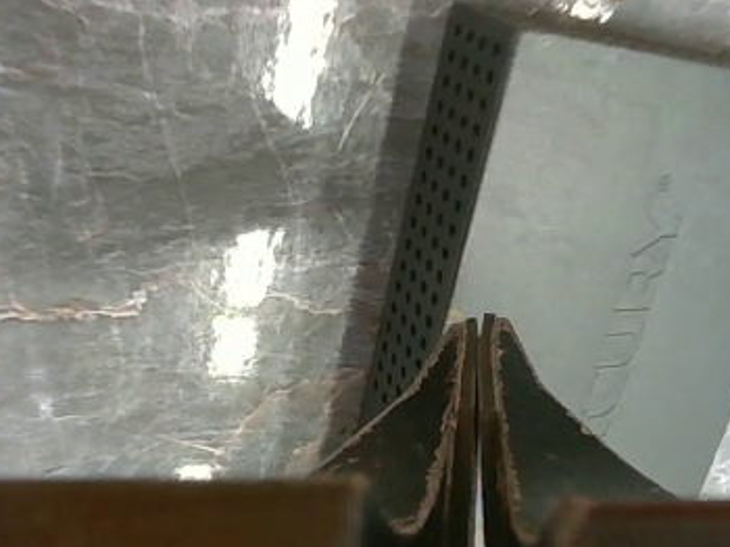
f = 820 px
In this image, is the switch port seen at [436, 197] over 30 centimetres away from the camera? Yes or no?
No
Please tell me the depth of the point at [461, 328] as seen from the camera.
Approximately 14.5 centimetres
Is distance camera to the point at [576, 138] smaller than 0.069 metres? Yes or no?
No
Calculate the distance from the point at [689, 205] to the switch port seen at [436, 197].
Approximately 5.7 centimetres
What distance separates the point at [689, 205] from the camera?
Approximately 17.1 centimetres
